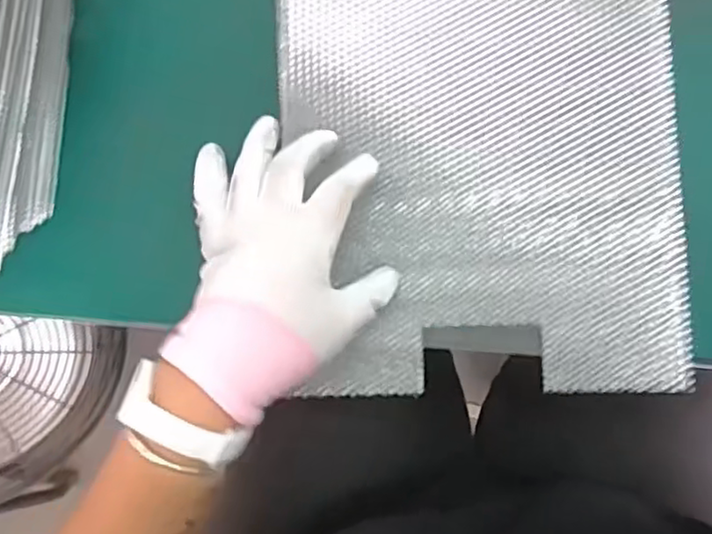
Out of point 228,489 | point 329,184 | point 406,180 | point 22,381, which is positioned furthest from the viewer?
point 22,381

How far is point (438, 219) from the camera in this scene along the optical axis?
42.5 cm

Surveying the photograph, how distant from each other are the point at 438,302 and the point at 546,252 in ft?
0.251

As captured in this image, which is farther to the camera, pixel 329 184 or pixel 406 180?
pixel 406 180

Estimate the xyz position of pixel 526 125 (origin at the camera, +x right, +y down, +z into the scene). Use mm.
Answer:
(113, -94, 425)

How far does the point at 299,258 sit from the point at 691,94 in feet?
0.997

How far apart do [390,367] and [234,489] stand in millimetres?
206

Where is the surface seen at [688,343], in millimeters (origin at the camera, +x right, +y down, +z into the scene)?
(201, 46, 382)

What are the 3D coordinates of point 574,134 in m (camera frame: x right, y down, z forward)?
(0.143, -0.086, 0.416)

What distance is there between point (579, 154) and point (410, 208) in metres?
0.115

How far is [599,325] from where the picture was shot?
403 mm

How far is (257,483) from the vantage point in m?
0.544

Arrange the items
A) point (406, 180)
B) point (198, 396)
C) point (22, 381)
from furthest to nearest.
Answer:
1. point (22, 381)
2. point (406, 180)
3. point (198, 396)

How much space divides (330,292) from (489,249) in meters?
0.114

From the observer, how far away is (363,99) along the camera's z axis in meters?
0.435

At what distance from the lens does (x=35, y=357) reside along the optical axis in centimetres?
100.8

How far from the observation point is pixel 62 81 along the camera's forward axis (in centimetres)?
45.6

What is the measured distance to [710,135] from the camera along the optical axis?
440 millimetres

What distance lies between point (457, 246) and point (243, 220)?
136 millimetres

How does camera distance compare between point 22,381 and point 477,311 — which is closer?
point 477,311

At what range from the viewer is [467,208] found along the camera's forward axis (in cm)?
42.3

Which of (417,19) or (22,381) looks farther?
(22,381)

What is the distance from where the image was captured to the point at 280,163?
0.390 m
